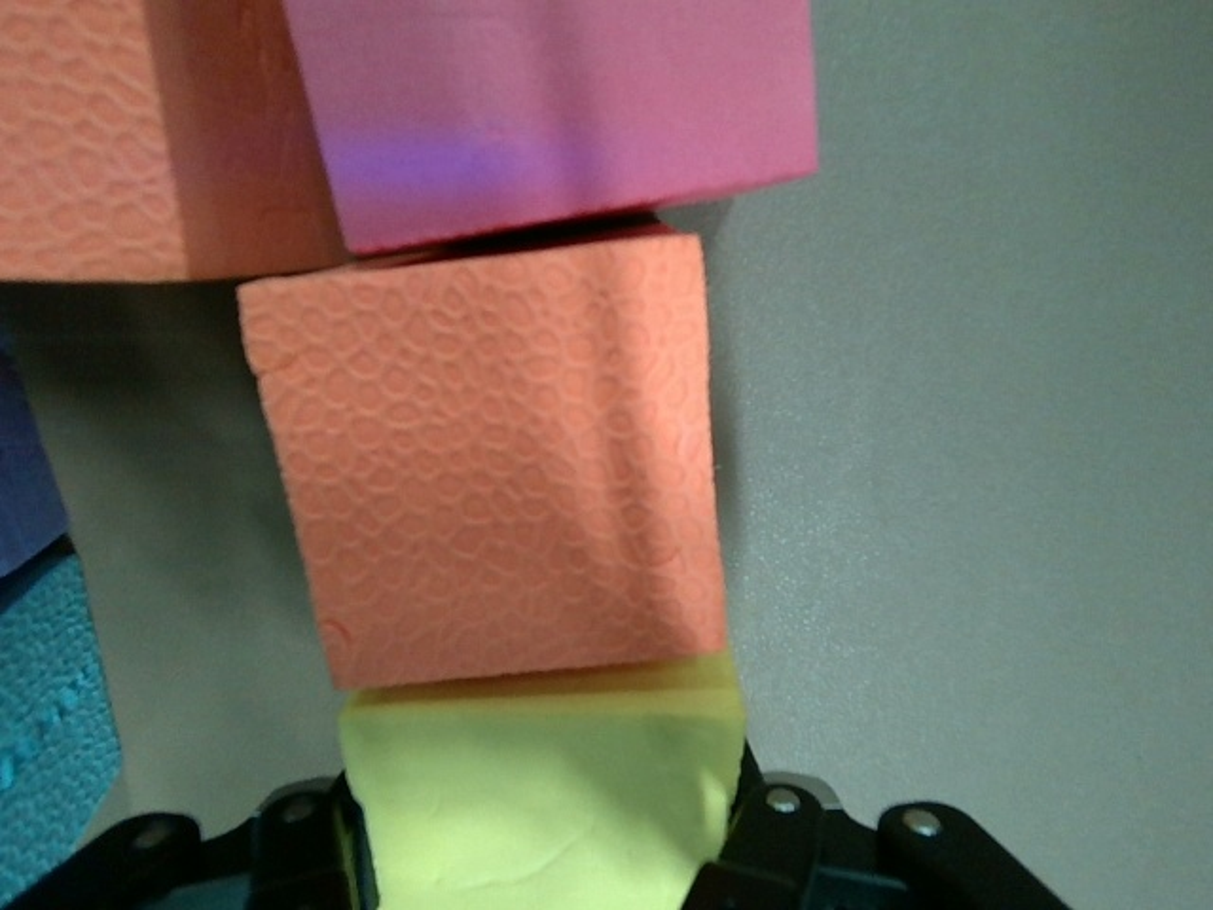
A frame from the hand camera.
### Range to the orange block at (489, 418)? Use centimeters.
9.9 cm

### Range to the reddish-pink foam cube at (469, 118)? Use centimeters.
8.9 cm

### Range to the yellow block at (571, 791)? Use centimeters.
11.2 cm

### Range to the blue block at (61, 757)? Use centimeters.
15.7 cm

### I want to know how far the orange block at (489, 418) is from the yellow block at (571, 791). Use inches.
2.3 in

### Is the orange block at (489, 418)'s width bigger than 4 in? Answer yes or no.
No

